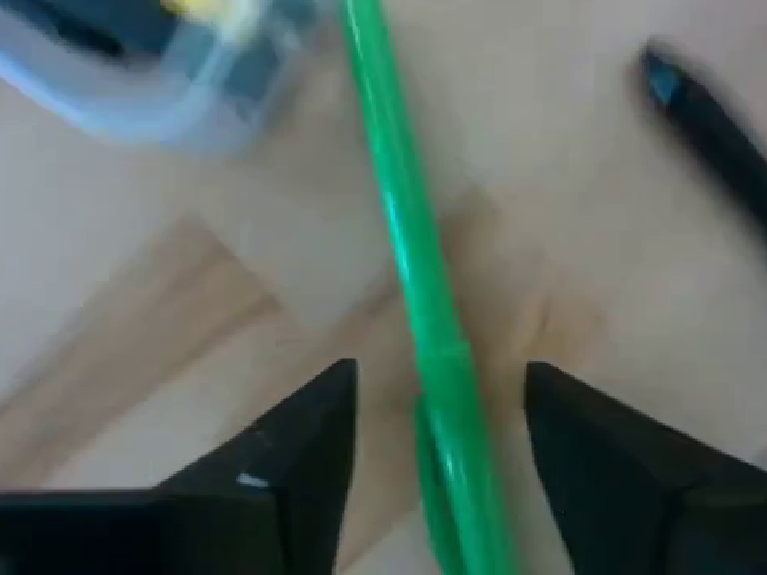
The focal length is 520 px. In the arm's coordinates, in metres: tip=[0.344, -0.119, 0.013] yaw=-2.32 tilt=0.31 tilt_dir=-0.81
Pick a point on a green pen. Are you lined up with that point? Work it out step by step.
Green pen: at (462, 502)
Where the gripper would land: (442, 383)
Gap right in the picture ≈ 0.003 m
Gap up in the picture ≈ -0.022 m
Picture right, in the arm's axes = (cos(yaw), sin(yaw)) = (cos(-2.32), sin(-2.32)) = (-0.681, -0.732)
Picture up, in the arm's axes = (-sin(yaw), cos(yaw)) = (0.732, -0.681)
Move = gap right × picture right + gap up × picture up = 0.003 × (-0.681, -0.732) + (-0.022) × (0.732, -0.681) = (-0.018, 0.013) m
Target = tip + move = (0.344, -0.119) + (-0.018, 0.013) = (0.326, -0.106) m
Length of the move = √((-0.018)² + 0.013²) = 0.022 m
Lined up (within 0.02 m)? 0.022 ≥ 0.02, so no
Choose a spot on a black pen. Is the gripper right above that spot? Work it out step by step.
Black pen: at (758, 189)
Where the gripper would land: (442, 383)
Gap right in the picture ≈ 0.065 m
Gap up in the picture ≈ 0.040 m
Picture right, in the arm's axes = (cos(yaw), sin(yaw)) = (cos(-2.32), sin(-2.32)) = (-0.681, -0.732)
Picture up, in the arm's axes = (-sin(yaw), cos(yaw)) = (0.732, -0.681)
Move = gap right × picture right + gap up × picture up = 0.065 × (-0.681, -0.732) + 0.040 × (0.732, -0.681) = (-0.015, -0.075) m
Target = tip + move = (0.344, -0.119) + (-0.015, -0.075) = (0.329, -0.194) m
Length of the move = √((-0.015)² + (-0.075)²) = 0.076 m
Lined up (within 0.02 m)? 0.076 ≥ 0.02, so no
